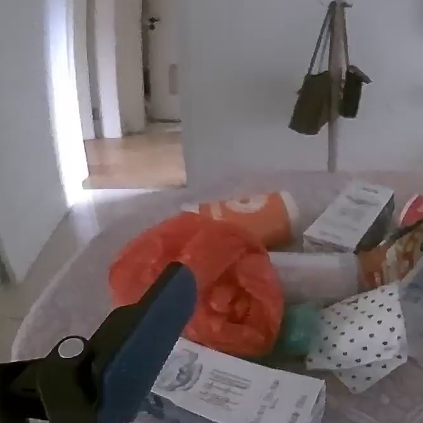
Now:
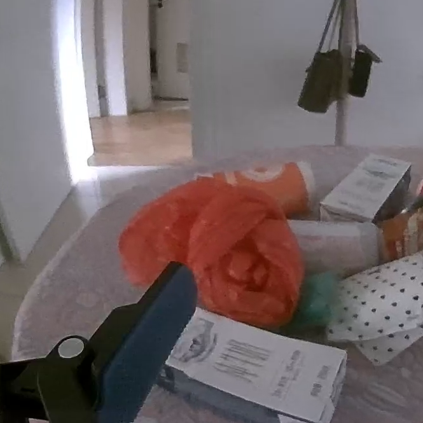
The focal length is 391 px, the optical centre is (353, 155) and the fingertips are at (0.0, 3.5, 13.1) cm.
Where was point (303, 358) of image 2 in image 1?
[282, 387]
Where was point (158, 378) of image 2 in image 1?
[145, 404]
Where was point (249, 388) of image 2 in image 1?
[231, 416]
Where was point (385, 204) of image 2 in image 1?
[367, 233]
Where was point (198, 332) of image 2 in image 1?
[183, 363]
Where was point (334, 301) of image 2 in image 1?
[313, 331]
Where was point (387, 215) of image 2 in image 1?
[368, 245]
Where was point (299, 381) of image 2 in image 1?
[278, 409]
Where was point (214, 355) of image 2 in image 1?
[199, 384]
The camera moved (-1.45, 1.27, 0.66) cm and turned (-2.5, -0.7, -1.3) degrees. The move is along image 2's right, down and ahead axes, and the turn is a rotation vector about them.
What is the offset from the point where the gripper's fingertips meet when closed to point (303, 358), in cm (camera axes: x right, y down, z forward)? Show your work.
Match in image 1: (282, 387)
Lens distortion: too large to triangulate
Depth by eye: about 19.3 cm
Right of the camera: about -2.8 cm
Down from the camera: about 11.2 cm
From the fingertips = (right, down, depth) - fingertips = (-2.8, 11.2, 19.3) - (0.0, 3.5, 13.1) = (-2.8, 7.7, 6.2) cm
Is that point where the fingertips would close? no
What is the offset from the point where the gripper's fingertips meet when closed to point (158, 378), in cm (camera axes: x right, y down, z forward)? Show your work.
Match in image 1: (145, 404)
Lens distortion: too large to triangulate
Depth by eye: about 18.7 cm
Right of the camera: about -11.8 cm
Down from the camera: about 13.5 cm
From the fingertips = (right, down, depth) - fingertips = (-11.8, 13.5, 18.7) - (0.0, 3.5, 13.1) = (-11.8, 10.0, 5.6) cm
Is that point where the fingertips would close? no
